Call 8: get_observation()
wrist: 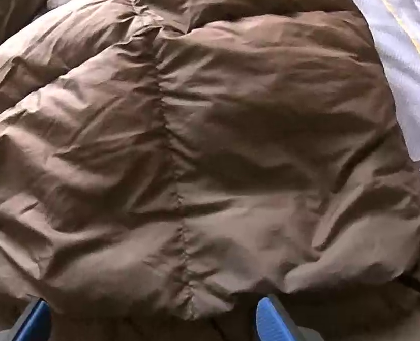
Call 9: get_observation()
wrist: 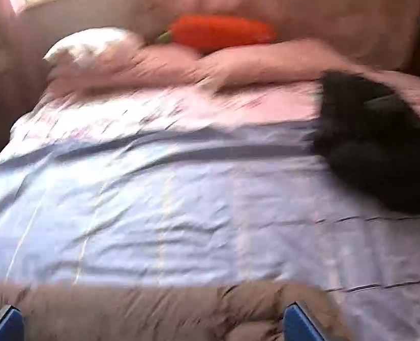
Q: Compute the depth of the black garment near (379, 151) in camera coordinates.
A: About 0.598 m from the camera.
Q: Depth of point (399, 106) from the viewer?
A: 0.585 m, roughly.
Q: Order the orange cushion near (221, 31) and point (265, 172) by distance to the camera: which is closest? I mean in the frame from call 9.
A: Point (265, 172), it seems.
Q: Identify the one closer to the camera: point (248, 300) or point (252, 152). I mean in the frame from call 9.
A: Going with point (248, 300).
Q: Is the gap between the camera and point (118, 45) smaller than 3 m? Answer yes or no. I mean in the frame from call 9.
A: Yes.
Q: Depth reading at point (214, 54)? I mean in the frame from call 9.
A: I'd estimate 1.238 m.
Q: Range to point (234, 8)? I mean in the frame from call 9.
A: About 1.343 m.
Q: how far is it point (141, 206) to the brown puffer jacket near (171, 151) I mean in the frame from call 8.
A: 0.029 m or so.
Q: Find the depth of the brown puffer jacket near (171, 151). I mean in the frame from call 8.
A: Roughly 0.140 m from the viewpoint.
